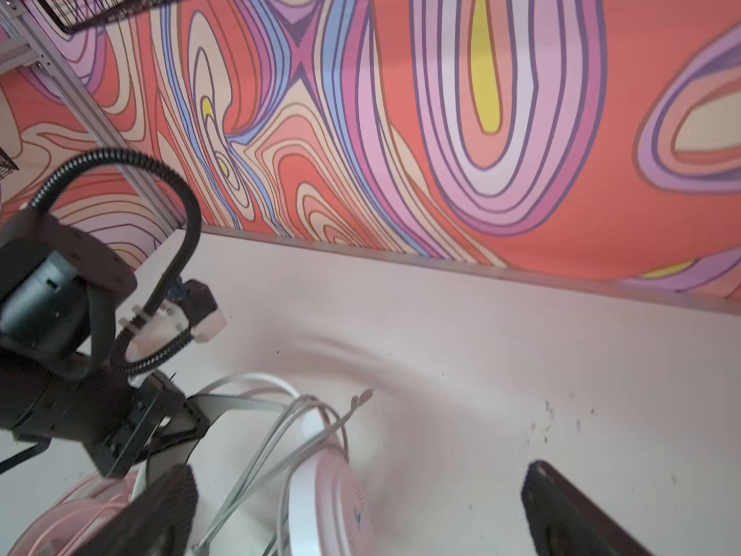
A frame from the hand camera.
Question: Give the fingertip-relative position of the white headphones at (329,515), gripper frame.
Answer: 1.7 cm left / 13.5 cm down / 7.3 cm forward

